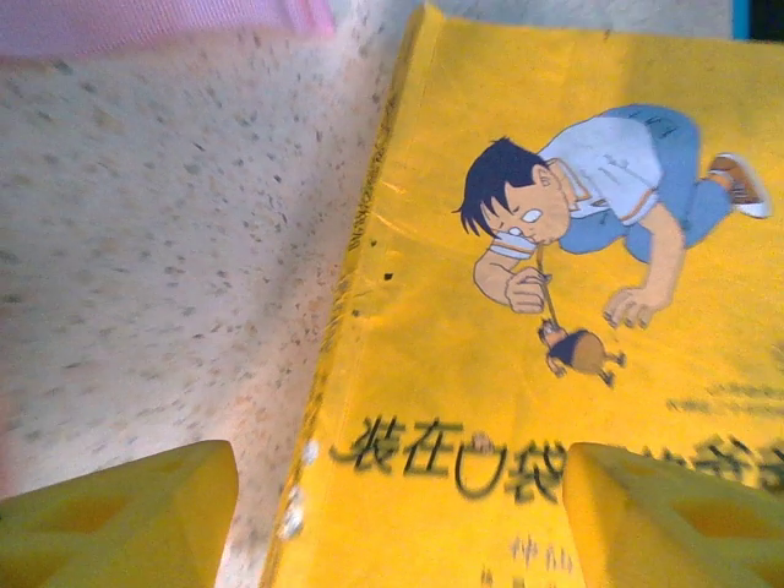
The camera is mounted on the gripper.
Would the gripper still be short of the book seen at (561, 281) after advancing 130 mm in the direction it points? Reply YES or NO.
NO
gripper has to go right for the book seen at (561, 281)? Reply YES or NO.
YES
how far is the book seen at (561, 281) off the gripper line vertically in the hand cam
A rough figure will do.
12 mm up
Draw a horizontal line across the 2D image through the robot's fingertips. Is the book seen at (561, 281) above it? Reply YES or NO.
YES
